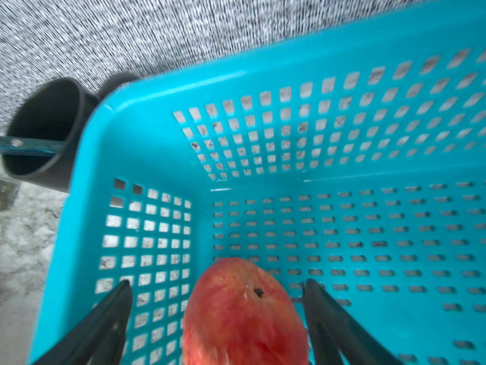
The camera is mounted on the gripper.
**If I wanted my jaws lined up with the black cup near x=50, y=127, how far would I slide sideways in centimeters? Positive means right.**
-15.0

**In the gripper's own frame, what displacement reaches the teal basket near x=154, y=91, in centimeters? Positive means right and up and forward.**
(-3.6, 7.7, 5.8)

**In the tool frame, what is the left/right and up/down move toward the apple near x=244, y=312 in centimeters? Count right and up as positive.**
(1.2, -1.0)

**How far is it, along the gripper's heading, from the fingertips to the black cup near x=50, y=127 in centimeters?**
11.7

